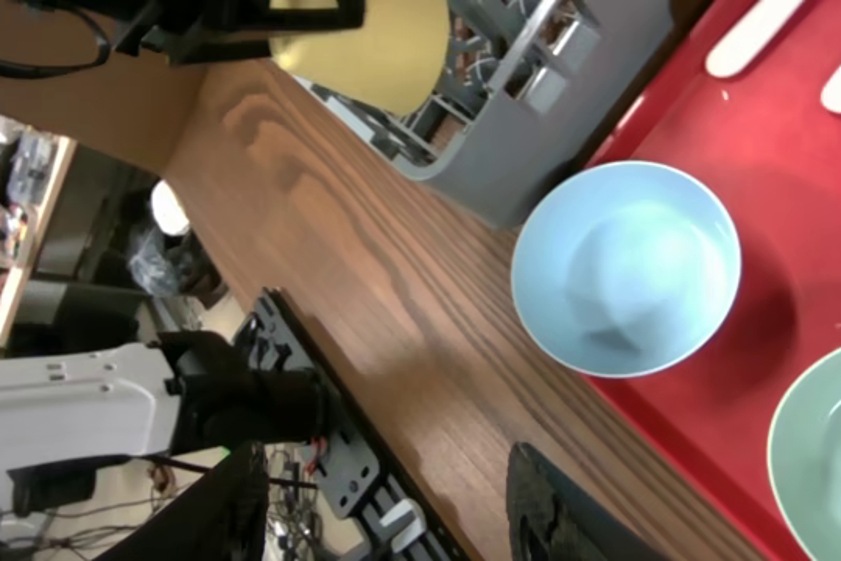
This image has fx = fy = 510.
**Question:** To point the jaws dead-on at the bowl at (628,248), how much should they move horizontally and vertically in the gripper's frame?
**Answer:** Right by 14.8 centimetres, down by 4.1 centimetres.

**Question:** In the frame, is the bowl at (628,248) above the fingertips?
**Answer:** Yes.

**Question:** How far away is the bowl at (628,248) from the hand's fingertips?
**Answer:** 26.9 centimetres.

